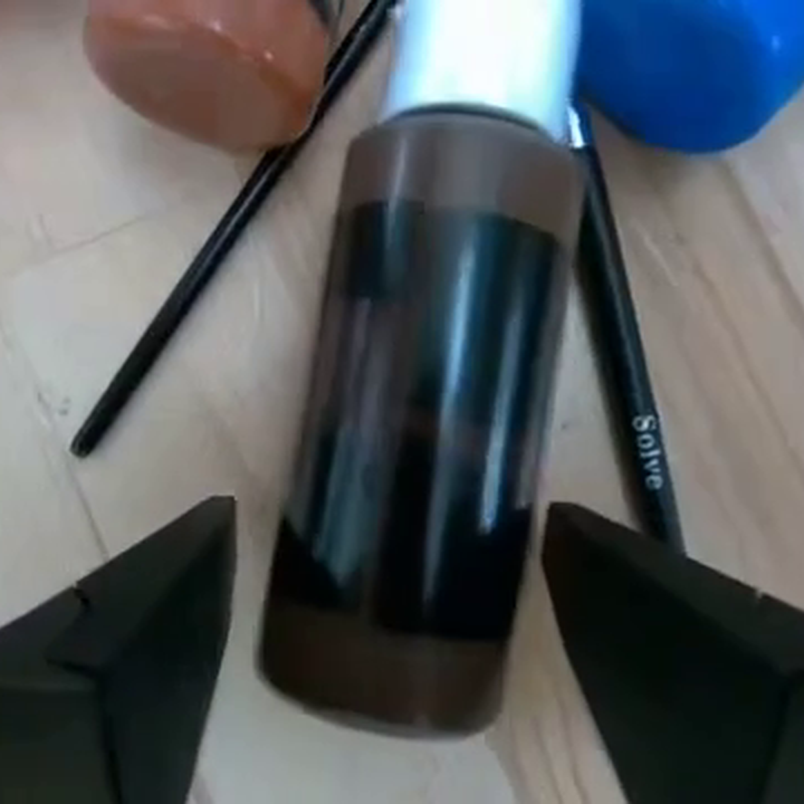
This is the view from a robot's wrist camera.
- Supposing the image were spun a quarter turn twice, would the orange-brown bottle at column 213, row 63 lie to the left or right of the blue bottle at column 693, row 68?
- Right
- Would pushing the white cap at column 485, row 54 away from the orange-brown bottle at column 213, row 63 send it rightward in this image?
- Yes
- Suppose the blue bottle at column 693, row 68 and a cup placed at the exact middle of the image trade positions. Which way does the cup travel, left or right?
- Right
